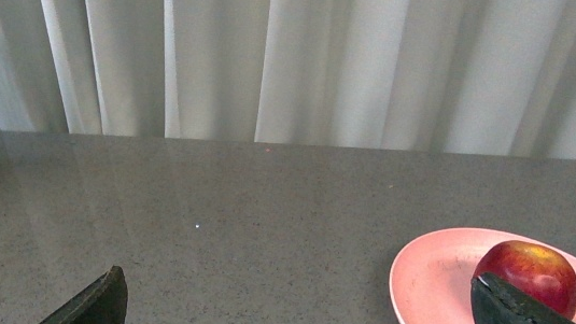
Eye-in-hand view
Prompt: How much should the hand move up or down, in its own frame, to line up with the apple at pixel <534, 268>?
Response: It's 6.4 in down in the gripper's frame.

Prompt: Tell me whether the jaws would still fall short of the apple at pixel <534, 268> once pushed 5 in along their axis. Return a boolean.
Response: true

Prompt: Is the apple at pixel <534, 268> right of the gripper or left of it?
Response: My answer: right.

